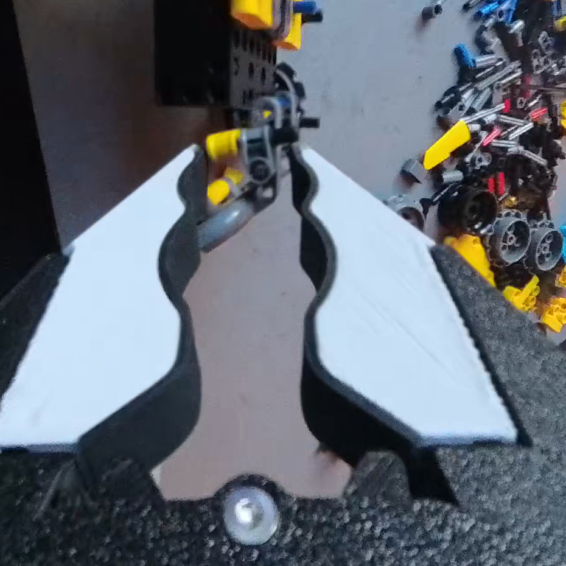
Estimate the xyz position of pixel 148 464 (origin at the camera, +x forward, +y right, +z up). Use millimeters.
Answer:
(77, -20, -25)

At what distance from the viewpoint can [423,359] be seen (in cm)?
7.8

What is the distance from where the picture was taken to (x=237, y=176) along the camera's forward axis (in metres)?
0.14

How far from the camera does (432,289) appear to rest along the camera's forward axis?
89 millimetres

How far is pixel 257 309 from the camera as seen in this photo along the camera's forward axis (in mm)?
273

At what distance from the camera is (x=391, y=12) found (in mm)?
247

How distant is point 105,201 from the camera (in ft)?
0.69

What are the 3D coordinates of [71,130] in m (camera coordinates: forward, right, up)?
(0.194, -0.090, 0.066)

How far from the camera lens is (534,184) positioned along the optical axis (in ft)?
1.12

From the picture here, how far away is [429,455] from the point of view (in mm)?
68

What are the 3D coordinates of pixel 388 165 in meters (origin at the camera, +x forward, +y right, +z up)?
(0.282, 0.061, 0.072)

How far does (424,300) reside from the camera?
3.44 inches
